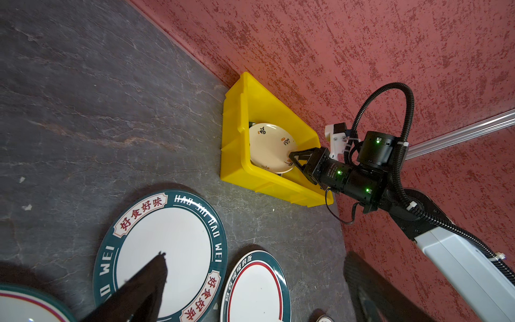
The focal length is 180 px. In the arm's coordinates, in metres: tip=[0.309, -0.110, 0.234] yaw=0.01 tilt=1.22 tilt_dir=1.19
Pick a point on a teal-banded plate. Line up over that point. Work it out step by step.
Teal-banded plate: pixel (47, 309)
Spot straight below the gripper: (125, 277)
Offset right in the picture ~ -0.060 m
Offset up in the picture ~ -0.025 m
Picture right, in the arm's axes = (cos(yaw), sin(yaw)) = (cos(0.01), sin(0.01)) = (1.000, 0.010)
Picture up, in the arm's axes = (-sin(yaw), cos(yaw)) = (-0.010, 1.000)
Move = offset right * picture right + offset up * picture up = -0.060 * (1.000, 0.010) + (-0.025) * (-0.010, 1.000) = (-0.060, -0.026) m
New position = tip + move = (0.309, -0.110) + (-0.060, -0.026) = (0.249, -0.136) m
Distance to move = sqrt((-0.060)**2 + (-0.026)**2) = 0.065 m
Lined up to begin with (within 0.02 m)? 0.065 >= 0.02, so no
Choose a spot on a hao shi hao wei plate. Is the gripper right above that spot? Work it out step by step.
Hao shi hao wei plate: pixel (170, 223)
Spot straight below the gripper: (125, 277)
Offset right in the picture ~ 0.037 m
Offset up in the picture ~ 0.068 m
Picture right, in the arm's axes = (cos(yaw), sin(yaw)) = (cos(0.01), sin(0.01)) = (1.000, 0.010)
Picture up, in the arm's axes = (-sin(yaw), cos(yaw)) = (-0.010, 1.000)
Move = offset right * picture right + offset up * picture up = 0.037 * (1.000, 0.010) + 0.068 * (-0.010, 1.000) = (0.036, 0.068) m
New position = tip + move = (0.309, -0.110) + (0.036, 0.068) = (0.345, -0.042) m
Distance to move = sqrt(0.036**2 + 0.068**2) = 0.077 m
Lined up (within 0.02 m)? 0.077 >= 0.02, so no
